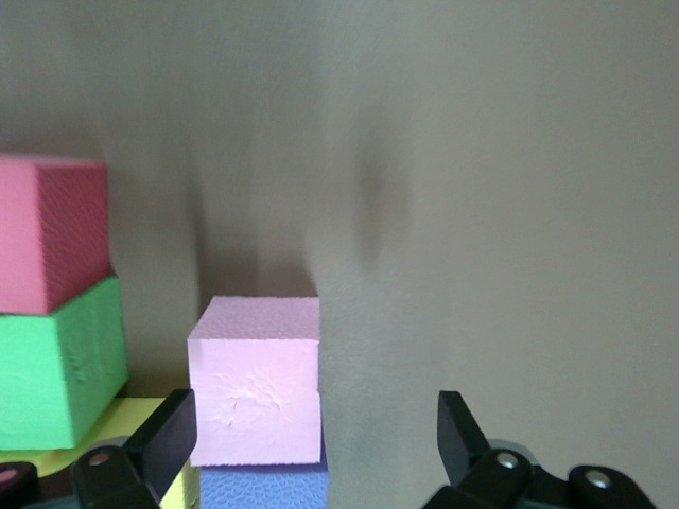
If the arm picks up the green block located at (62, 357) and sets it down on the blue block located at (267, 487), is its sideways motion in the image leftward?
No.

If someone who confuses left with right were asked to point at the object on the left here, which would they point at, the blue block located at (267, 487) or the pink block located at (53, 196)?
The blue block.

